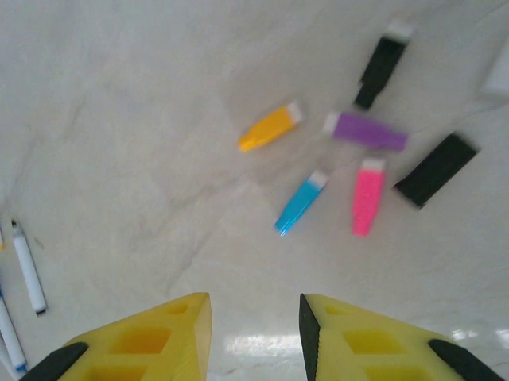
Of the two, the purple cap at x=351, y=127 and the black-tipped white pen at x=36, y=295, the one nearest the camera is the purple cap.
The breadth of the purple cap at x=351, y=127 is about 1.3 centimeters.
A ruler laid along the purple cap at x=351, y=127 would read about 4.1 centimeters.
